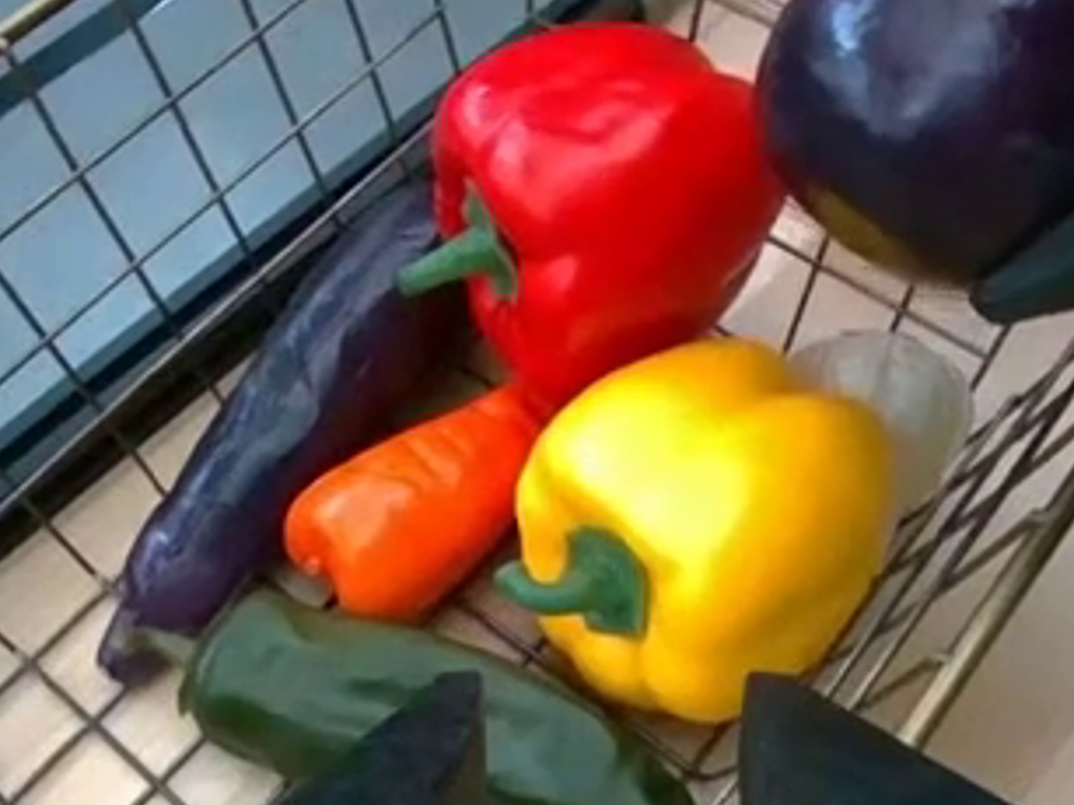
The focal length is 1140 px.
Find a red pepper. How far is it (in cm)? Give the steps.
Location: (610, 197)
Opposite edges: (479, 322), (706, 60)
Size in the image = sqrt((706 - 479)^2 + (322 - 60)^2) = 347 px
Physical size ≈ 7.8 cm
Depth = focal length * physical size / size in the image = 1140 * 7.8 / 347 = 25.6 cm
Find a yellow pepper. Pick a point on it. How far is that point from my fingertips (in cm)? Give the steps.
Where the fingertips would meet: at (604, 741), depth ≈ 11.0 cm
Yellow pepper: at (704, 502), depth ≈ 22.9 cm
Forward = object depth - fingertip depth = 22.9 - 11.0 = 11.9 cm
Right of the fingertips ≈ 3.1 cm
Down from the fingertips ≈ -2.7 cm
Total distance = sqrt(forward^2 + right^2 + down^2) = sqrt(11.9^2 + 3.1^2 + (-2.7)^2) = 12.6 cm
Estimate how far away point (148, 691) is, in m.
0.295
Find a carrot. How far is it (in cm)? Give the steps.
Location: (400, 516)
Opposite edges: (331, 582), (526, 411)
Size in the image = sqrt((526 - 331)^2 + (582 - 411)^2) = 259 px
Physical size ≈ 6.3 cm
Depth = focal length * physical size / size in the image = 1140 * 6.3 / 259 = 27.7 cm
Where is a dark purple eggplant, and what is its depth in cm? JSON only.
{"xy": [953, 89], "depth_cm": 17.5}
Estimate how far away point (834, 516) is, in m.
0.232
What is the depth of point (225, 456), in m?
0.286
